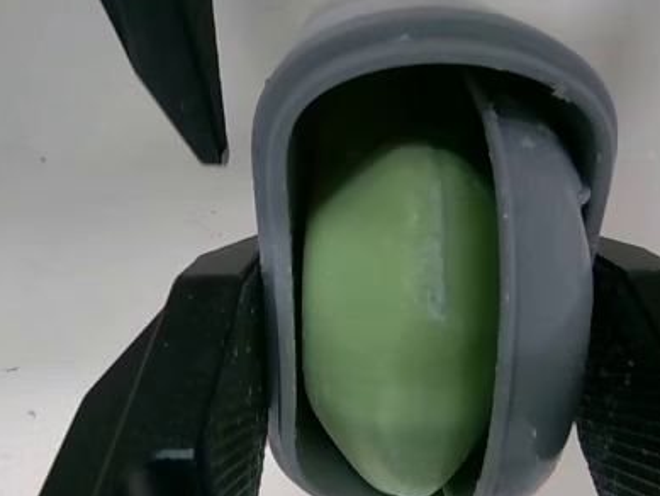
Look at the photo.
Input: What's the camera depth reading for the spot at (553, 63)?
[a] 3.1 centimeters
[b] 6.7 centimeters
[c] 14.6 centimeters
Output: [b]
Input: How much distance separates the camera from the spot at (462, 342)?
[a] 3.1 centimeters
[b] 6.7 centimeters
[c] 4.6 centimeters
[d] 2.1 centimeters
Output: [b]
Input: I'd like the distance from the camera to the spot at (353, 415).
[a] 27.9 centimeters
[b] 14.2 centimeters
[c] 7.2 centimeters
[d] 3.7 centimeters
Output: [c]
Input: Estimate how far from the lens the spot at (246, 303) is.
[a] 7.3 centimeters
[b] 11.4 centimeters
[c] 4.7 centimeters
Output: [a]
